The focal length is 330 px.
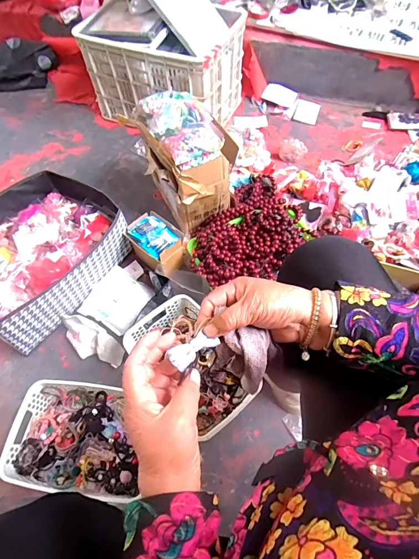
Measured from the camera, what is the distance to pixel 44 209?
943mm

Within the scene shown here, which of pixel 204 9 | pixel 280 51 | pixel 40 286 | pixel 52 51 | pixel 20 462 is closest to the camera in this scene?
pixel 20 462

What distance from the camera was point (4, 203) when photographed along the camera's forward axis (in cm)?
91.6

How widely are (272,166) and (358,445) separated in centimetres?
103.5

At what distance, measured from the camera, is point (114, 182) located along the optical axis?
1.182 meters

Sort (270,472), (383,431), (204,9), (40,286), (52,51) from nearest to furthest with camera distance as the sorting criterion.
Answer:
(383,431) → (270,472) → (40,286) → (204,9) → (52,51)

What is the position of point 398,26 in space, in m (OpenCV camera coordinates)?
(0.765, -1.021, 1.331)

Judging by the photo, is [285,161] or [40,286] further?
[285,161]

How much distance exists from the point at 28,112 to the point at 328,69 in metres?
1.257

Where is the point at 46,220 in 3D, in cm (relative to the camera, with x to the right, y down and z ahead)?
(-45.1, -16.4, 91.3)

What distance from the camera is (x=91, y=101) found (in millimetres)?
1437

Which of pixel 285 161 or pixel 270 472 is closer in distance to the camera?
pixel 270 472

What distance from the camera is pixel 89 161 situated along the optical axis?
1249 millimetres

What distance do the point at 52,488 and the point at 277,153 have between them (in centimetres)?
117.4

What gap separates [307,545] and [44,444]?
0.645 meters

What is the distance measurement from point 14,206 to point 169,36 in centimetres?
76.1

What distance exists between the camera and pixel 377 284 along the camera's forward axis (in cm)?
40.1

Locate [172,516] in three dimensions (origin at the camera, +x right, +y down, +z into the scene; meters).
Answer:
(-0.027, 0.176, 0.244)

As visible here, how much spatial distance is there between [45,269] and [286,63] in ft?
3.970

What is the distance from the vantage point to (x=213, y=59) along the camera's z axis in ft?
3.409

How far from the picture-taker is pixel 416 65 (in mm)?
1203

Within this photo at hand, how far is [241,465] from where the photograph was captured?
28.03 inches

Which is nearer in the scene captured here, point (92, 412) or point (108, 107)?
point (92, 412)
